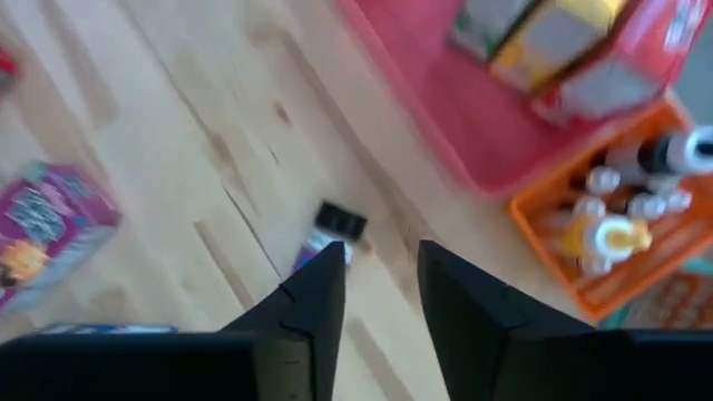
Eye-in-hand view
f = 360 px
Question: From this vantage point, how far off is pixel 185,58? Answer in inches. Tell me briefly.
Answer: Pixel 185,58 appears at a camera distance of 13.7 in.

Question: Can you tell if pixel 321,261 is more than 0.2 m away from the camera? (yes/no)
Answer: no

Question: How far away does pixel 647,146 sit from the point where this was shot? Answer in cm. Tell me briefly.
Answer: From the lens, pixel 647,146 is about 26.7 cm away.

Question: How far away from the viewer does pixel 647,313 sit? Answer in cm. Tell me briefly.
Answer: From the viewpoint of this photo, pixel 647,313 is 30.3 cm away.

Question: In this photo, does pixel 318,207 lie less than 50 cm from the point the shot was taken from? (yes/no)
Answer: yes

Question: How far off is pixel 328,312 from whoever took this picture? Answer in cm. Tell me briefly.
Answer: Looking through the camera, pixel 328,312 is about 7.3 cm away.

